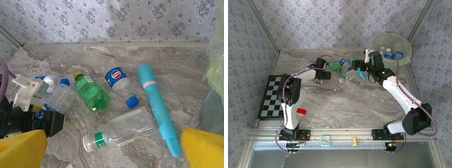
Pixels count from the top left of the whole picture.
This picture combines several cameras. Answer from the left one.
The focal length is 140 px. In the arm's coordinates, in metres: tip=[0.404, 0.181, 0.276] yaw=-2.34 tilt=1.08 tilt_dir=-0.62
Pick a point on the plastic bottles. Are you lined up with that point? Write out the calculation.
Plastic bottles: pixel (90, 95)
Where the gripper would land if lowered vertically: (145, 165)
Offset right in the image: about -0.111 m
Offset up in the image: about 0.156 m
Image right, in the arm's axes = (cos(yaw), sin(yaw)) = (cos(-2.34), sin(-2.34)) = (-0.696, -0.718)
Image up, in the arm's axes = (-sin(yaw), cos(yaw)) = (0.718, -0.696)
Move = offset right * image right + offset up * image up = -0.111 * (-0.696, -0.718) + 0.156 * (0.718, -0.696) = (0.189, -0.029) m
Target = tip + move = (0.404, 0.181) + (0.189, -0.029) = (0.593, 0.152) m
Distance to move = sqrt(0.189^2 + (-0.029)^2) = 0.191 m
Lined up (within 0.02 m)? 0.191 >= 0.02, so no
